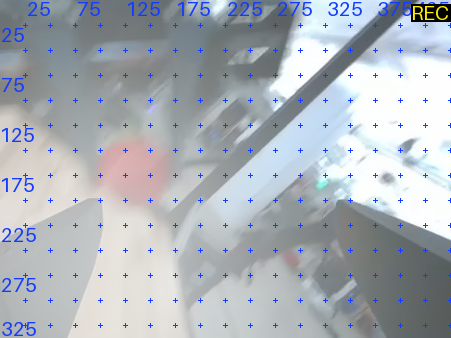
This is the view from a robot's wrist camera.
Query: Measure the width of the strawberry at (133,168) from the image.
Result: Approximately 2.8 cm.
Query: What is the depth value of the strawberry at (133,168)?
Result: Around 12.3 cm.
